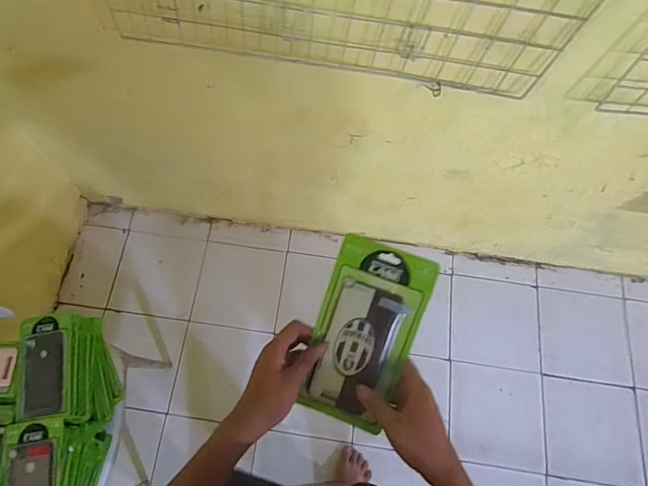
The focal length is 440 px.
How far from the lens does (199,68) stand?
2.745ft

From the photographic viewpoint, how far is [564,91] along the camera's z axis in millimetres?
809

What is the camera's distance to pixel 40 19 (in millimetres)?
1015

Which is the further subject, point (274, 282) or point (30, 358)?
point (274, 282)

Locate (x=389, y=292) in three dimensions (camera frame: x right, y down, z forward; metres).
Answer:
(0.072, 0.056, 0.503)

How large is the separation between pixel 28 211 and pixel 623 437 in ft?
6.283

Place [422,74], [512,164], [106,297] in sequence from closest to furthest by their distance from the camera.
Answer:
[422,74] < [512,164] < [106,297]

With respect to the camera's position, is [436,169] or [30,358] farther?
[436,169]

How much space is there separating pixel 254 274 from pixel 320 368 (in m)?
1.014

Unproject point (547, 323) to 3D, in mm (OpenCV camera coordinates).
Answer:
(740, 270, 1523)

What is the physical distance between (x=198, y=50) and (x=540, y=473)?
148.2cm

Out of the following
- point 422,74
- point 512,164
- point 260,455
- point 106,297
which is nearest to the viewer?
point 422,74

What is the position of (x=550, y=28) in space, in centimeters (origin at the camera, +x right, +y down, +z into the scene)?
(34.2, -32.8, 68.4)

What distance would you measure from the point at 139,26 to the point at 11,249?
81.4cm

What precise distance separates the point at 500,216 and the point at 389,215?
0.322 metres

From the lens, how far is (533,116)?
34.74 inches

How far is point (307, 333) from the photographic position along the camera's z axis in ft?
1.680

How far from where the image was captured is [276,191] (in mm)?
1321

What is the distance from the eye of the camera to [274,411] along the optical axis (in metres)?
0.466

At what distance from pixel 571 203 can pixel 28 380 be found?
1320 millimetres

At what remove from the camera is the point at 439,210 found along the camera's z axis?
4.303 feet

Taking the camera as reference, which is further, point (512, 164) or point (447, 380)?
point (447, 380)

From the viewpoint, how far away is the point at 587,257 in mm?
1485
